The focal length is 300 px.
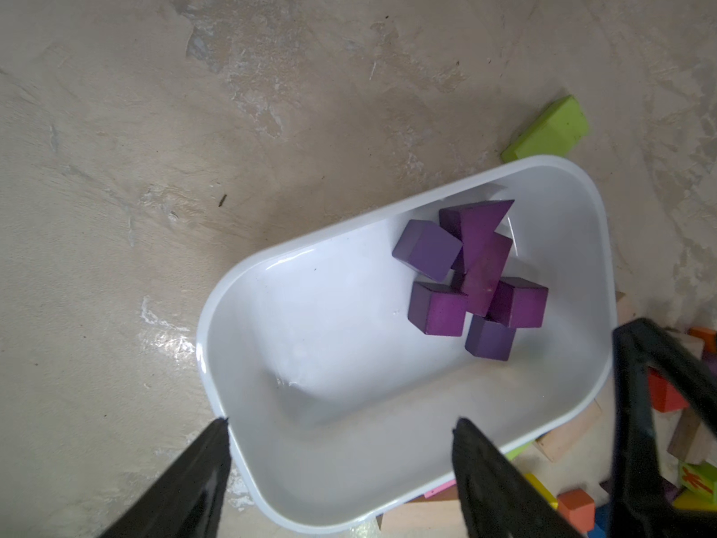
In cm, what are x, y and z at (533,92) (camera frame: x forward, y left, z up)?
(23.0, -13.1, 12.4)

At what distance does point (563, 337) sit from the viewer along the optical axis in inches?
8.82

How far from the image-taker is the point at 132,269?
187 mm

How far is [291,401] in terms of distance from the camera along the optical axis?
0.742 ft

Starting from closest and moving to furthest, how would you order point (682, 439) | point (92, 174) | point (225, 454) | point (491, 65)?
point (225, 454), point (92, 174), point (491, 65), point (682, 439)

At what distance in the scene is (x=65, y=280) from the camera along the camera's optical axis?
18.0 cm

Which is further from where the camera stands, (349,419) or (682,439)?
(682,439)

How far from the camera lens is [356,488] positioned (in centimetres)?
19.1

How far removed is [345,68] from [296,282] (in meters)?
0.139

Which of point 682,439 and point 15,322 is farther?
point 682,439

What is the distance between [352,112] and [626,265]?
0.890 ft

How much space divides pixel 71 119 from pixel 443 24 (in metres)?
0.243

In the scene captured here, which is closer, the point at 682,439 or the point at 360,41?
the point at 360,41

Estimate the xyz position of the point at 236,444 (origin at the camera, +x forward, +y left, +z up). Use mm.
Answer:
(154, 63, -85)

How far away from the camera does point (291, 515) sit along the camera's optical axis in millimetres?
173

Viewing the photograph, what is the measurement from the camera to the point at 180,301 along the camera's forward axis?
0.198 m

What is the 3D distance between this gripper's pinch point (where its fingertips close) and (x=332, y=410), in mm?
151

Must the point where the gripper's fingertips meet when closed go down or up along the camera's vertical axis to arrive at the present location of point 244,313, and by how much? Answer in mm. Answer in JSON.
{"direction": "up", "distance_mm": 19}

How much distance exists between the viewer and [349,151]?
0.207m

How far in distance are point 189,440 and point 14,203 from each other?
0.181 m

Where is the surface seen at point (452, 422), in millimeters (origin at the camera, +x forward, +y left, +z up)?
(217, -65, -100)

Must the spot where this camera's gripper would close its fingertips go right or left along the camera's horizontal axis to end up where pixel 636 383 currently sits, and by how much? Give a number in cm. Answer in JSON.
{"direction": "right", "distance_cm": 11.7}

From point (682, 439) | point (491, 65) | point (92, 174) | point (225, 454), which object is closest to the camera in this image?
point (225, 454)

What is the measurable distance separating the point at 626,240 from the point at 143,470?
1.393 ft

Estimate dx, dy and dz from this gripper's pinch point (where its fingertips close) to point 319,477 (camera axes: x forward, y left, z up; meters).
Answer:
(0.103, 0.021, -0.080)

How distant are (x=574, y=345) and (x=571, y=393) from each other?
0.030m

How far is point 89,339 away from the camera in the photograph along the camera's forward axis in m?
0.189
